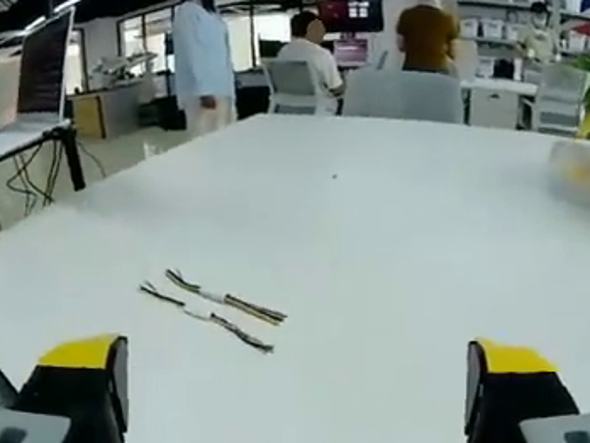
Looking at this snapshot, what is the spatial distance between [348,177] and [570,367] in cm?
50.4

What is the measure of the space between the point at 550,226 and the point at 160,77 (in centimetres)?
581.5

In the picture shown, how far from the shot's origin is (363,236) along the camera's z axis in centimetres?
46.2

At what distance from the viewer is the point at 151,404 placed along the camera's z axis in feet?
0.783

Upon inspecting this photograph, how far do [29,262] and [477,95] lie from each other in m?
2.998

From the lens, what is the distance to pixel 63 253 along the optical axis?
1.460ft

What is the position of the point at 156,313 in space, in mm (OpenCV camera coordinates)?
(-140, 96, 341)

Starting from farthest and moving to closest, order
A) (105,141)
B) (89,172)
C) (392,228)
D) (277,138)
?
(105,141) > (89,172) > (277,138) > (392,228)

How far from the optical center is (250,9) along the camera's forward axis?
211.09 inches

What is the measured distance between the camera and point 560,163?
549 millimetres

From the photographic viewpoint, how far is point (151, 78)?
16.251 feet

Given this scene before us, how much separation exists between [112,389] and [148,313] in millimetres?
283

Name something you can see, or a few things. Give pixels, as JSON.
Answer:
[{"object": "cables", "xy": [209, 309]}]

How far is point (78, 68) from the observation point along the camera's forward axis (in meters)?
5.078

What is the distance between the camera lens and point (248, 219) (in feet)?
1.728

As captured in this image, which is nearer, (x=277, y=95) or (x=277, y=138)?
(x=277, y=138)

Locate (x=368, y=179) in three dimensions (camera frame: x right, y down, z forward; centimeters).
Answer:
(13.5, -7.7, 64.6)

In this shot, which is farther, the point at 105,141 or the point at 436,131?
the point at 105,141
